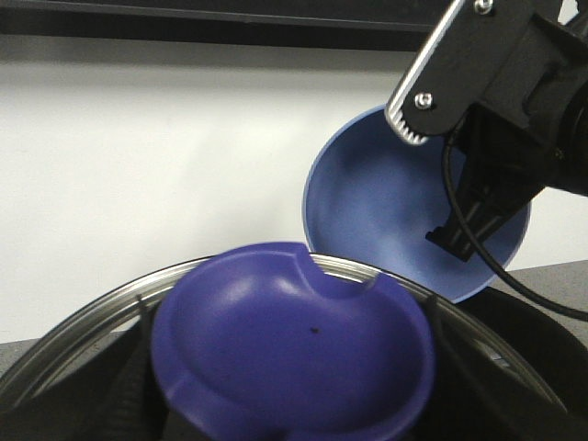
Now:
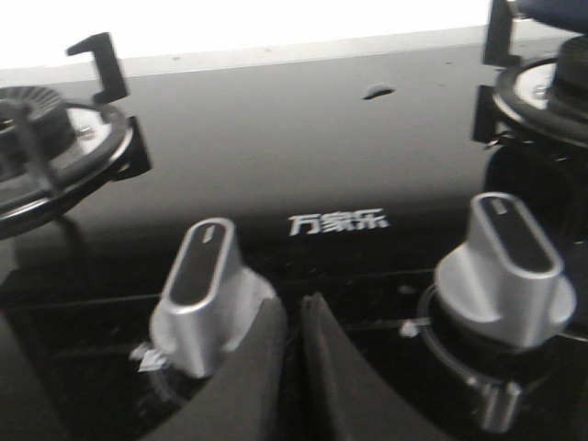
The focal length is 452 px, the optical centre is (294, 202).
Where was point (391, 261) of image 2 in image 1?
out of view
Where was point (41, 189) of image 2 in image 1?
out of view
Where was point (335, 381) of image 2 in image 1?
on the gripper
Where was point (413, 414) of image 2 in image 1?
on the gripper
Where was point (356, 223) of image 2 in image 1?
out of view
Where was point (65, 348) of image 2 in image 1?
out of view
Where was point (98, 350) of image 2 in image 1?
out of view
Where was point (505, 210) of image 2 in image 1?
out of view
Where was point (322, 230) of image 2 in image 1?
out of view
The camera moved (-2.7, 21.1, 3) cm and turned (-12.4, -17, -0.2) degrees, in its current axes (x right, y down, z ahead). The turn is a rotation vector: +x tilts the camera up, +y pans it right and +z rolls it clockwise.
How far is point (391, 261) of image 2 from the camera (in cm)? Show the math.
In image 1: out of view, so can't triangulate
Estimated depth ≈ 19.7 cm
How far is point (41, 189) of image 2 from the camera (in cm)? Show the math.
In image 1: out of view, so can't triangulate
Estimated depth ≈ 25.3 cm
